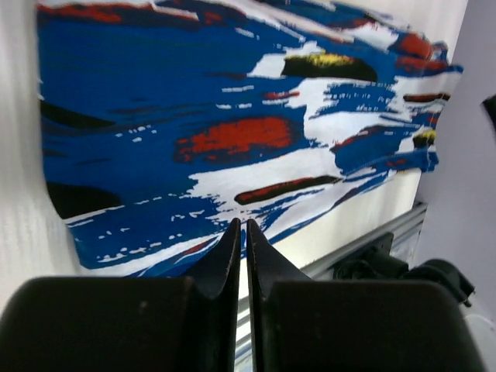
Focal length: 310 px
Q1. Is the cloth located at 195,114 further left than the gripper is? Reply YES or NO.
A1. YES.

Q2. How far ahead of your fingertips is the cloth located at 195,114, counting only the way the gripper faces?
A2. About 0.082 m, forward only.

